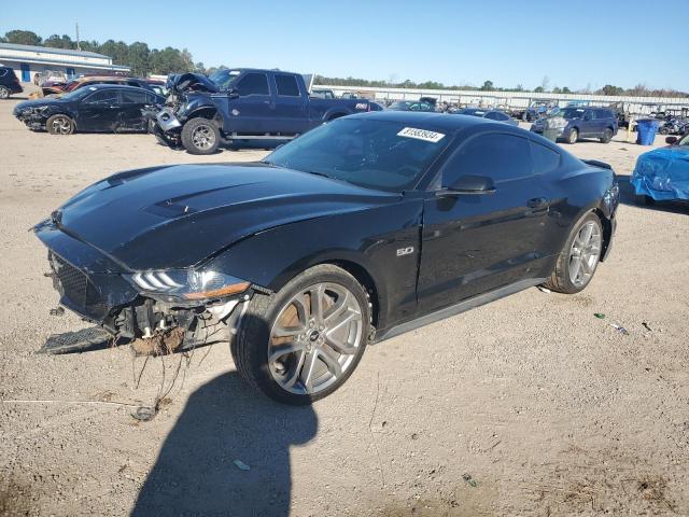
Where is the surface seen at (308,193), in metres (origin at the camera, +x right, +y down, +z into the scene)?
(-0.22, -0.40, 3.19)

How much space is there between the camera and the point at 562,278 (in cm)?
479

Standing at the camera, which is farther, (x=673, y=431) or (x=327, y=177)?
(x=327, y=177)

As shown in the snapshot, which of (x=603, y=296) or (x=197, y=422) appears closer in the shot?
(x=197, y=422)

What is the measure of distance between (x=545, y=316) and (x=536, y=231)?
0.81 metres

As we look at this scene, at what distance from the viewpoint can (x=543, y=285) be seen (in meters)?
5.12

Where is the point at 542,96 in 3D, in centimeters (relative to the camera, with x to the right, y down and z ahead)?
(2770, -2272, 7294)

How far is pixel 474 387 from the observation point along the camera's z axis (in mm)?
3375

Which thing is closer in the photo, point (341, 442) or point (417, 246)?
point (341, 442)

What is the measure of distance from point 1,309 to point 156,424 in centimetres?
198

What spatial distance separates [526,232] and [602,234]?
1.57m

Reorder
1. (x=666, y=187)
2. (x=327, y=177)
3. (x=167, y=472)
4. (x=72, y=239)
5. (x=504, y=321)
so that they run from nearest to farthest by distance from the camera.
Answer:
(x=167, y=472), (x=72, y=239), (x=327, y=177), (x=504, y=321), (x=666, y=187)

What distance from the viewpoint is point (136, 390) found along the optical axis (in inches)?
120

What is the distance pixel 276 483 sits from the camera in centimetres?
245

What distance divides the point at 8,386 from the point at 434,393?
251 cm

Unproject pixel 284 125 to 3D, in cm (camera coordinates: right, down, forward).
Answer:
(-160, -355, 1391)

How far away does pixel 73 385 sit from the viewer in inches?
121

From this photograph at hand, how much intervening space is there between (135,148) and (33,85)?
50.4 metres

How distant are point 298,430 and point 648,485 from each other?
1.79 m

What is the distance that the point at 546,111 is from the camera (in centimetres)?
4062

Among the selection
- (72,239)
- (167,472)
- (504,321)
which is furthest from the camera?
(504,321)

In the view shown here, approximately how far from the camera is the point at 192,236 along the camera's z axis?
104 inches

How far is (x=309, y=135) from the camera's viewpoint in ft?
14.9
